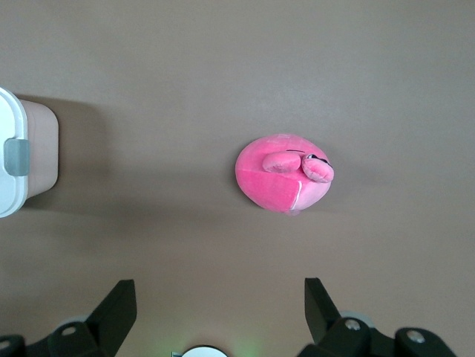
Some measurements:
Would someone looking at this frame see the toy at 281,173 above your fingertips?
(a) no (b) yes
(b) yes
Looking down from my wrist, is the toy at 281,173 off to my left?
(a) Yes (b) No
(b) No
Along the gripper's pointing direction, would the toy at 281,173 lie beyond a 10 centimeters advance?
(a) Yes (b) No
(a) Yes
